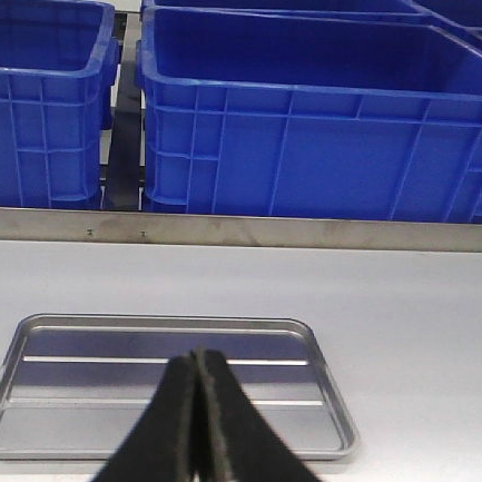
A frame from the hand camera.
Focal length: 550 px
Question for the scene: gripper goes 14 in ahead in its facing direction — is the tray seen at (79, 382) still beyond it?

no

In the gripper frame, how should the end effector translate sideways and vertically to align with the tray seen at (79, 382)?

3.2 in left; 6.2 in down

